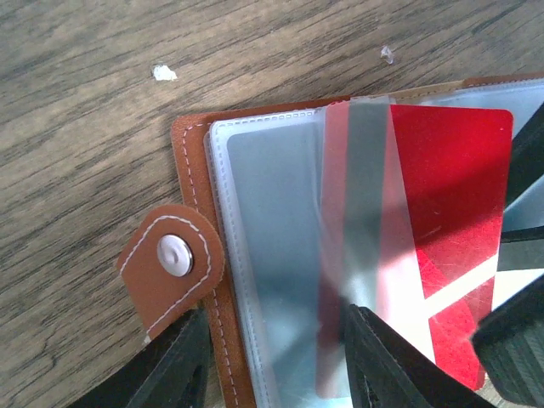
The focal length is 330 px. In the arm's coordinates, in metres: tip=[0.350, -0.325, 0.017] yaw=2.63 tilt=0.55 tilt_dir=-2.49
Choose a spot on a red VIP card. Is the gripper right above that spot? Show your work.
Red VIP card: at (416, 174)
Spot straight below the gripper: (277, 328)
Offset right in the image ≈ 0.039 m
Offset up in the image ≈ 0.043 m
Image right, in the arm's axes = (cos(yaw), sin(yaw)) = (cos(2.63), sin(2.63)) = (-0.872, 0.490)
Image up, in the arm's axes = (-sin(yaw), cos(yaw)) = (-0.490, -0.872)
Move = offset right * image right + offset up * image up = 0.039 * (-0.872, 0.490) + 0.043 * (-0.490, -0.872) = (-0.055, -0.018) m
Goal = tip + move = (0.350, -0.325) + (-0.055, -0.018) = (0.295, -0.343) m
Distance to move = sqrt((-0.055)^2 + (-0.018)^2) = 0.058 m
Lined up (within 0.02 m)? 0.058 >= 0.02, so no
